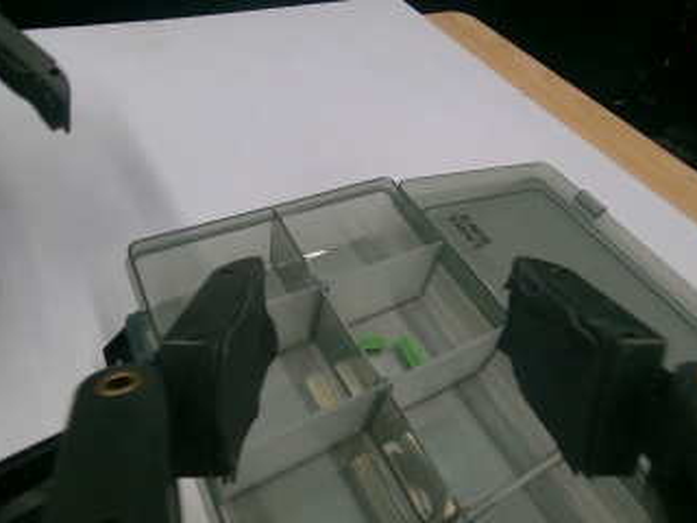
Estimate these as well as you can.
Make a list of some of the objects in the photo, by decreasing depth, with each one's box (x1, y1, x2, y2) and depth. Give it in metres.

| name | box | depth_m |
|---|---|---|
| green plastic piece | [399, 336, 425, 368] | 0.227 |
| green plastic piece | [357, 336, 386, 353] | 0.226 |

